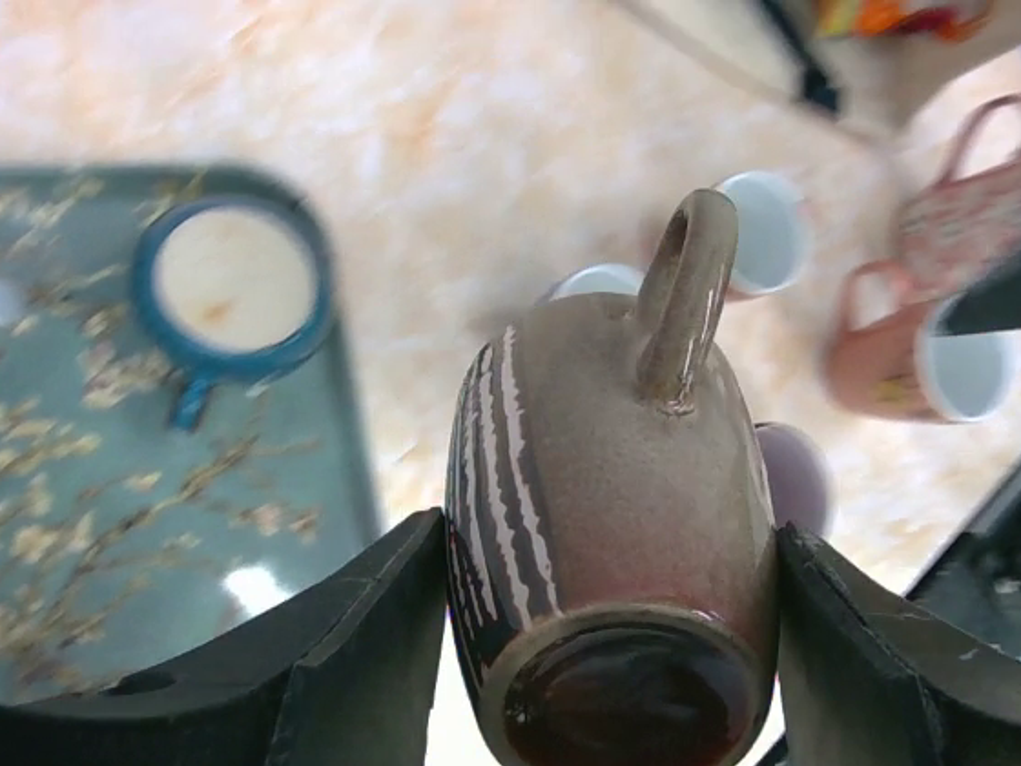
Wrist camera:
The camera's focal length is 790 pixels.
The true width of the blue mug located at [208, 363] is 78mm.
The estimated depth of the blue mug located at [208, 363] from the camera is 335mm.
In this image, the depth of the blossom-patterned tray is roughly 355mm.
The Euclidean distance from the white mug located at [766, 199] to the blue mug located at [208, 363] measures 306mm.
